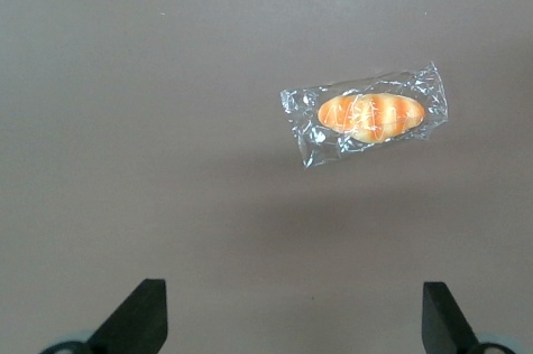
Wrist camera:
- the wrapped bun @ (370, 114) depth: 52.5 cm
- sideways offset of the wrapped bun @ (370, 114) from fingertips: right: 7.1 cm
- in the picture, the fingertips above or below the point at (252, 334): above
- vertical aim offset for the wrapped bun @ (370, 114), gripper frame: up: 0.6 cm
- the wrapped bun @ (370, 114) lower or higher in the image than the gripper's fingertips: higher
